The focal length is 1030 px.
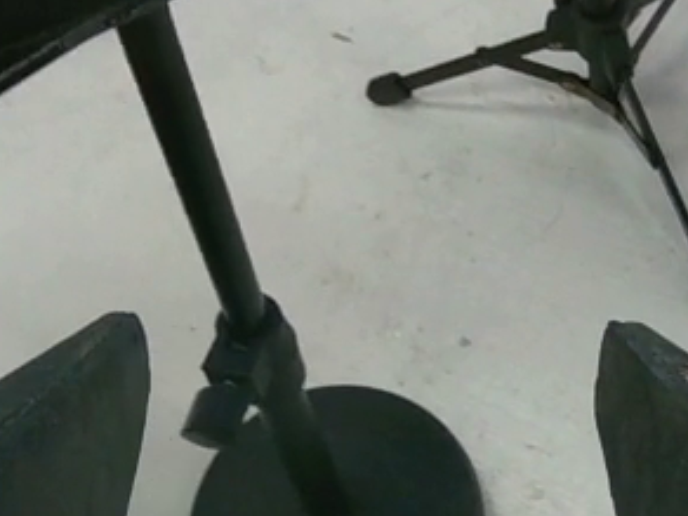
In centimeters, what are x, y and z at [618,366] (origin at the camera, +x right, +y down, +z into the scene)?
(3.7, 1.4, 13.5)

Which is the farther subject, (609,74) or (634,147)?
(634,147)

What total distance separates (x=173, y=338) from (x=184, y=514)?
83 millimetres

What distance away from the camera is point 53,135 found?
558 mm

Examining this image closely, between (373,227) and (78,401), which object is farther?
(373,227)

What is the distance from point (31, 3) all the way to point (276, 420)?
17.2cm

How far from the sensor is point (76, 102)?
0.564m

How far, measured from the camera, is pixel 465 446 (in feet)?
1.369

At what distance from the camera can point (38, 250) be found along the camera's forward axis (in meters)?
0.525

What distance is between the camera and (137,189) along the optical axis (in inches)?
20.66

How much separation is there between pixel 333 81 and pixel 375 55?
26 mm

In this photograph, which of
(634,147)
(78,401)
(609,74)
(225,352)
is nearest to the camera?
(78,401)

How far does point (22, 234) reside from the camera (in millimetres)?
532

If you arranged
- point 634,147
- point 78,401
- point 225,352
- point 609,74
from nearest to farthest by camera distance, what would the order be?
point 78,401 → point 225,352 → point 609,74 → point 634,147

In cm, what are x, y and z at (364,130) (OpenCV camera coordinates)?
(1.0, -6.3, 50.2)

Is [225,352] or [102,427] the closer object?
[102,427]

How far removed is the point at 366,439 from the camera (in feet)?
1.362

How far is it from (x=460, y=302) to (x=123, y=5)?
0.282 m

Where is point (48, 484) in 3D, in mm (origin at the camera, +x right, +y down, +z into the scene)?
(-30, 23, 108)

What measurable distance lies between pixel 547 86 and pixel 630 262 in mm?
102

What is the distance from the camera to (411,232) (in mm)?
469

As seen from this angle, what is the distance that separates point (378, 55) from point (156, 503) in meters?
0.242

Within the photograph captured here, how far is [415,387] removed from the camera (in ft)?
1.425
